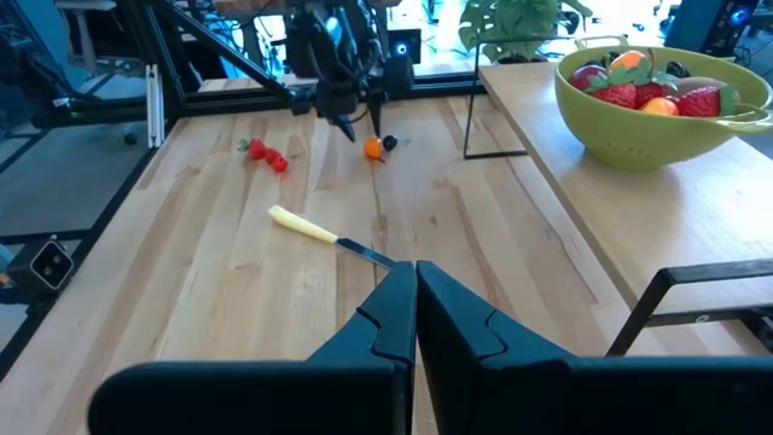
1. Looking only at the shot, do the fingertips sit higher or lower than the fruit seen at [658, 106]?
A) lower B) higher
A) lower
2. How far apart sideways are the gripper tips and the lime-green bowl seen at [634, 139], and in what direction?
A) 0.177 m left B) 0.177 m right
B) 0.177 m right
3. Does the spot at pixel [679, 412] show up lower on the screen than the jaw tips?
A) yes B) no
A) yes
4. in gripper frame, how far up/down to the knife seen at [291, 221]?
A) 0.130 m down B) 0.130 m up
A) 0.130 m down
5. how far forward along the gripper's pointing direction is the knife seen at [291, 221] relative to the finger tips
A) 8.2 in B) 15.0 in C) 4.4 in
B) 15.0 in
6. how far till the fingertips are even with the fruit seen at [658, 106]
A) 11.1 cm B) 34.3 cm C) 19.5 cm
C) 19.5 cm
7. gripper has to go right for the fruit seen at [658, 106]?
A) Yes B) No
A) Yes
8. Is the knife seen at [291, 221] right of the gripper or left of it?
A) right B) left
B) left
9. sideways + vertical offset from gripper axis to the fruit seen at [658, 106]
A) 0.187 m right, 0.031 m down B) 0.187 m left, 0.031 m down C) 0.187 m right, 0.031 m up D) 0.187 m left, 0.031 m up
C) 0.187 m right, 0.031 m up
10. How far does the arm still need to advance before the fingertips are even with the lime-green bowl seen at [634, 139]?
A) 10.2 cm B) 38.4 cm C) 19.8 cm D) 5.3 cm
C) 19.8 cm
